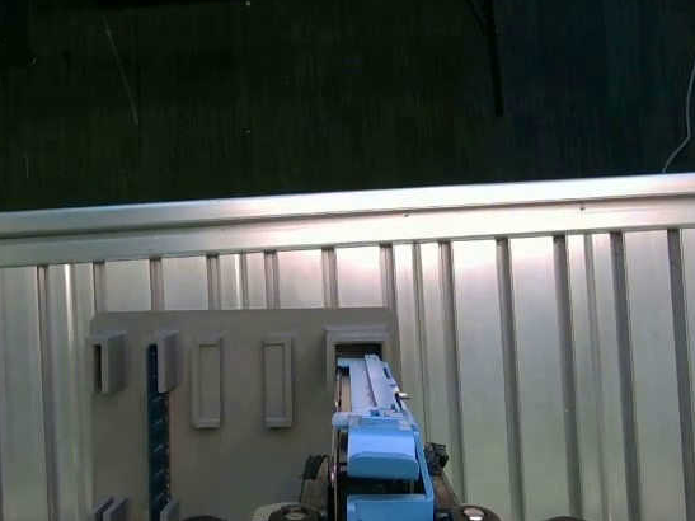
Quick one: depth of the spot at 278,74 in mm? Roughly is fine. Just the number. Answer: 1186
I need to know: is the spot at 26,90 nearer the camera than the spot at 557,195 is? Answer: No.
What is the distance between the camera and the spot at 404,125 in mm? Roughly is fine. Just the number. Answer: 1183
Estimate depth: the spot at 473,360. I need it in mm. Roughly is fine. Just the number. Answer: 342
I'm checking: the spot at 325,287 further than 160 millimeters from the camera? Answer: Yes.
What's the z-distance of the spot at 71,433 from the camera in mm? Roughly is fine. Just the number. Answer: 337
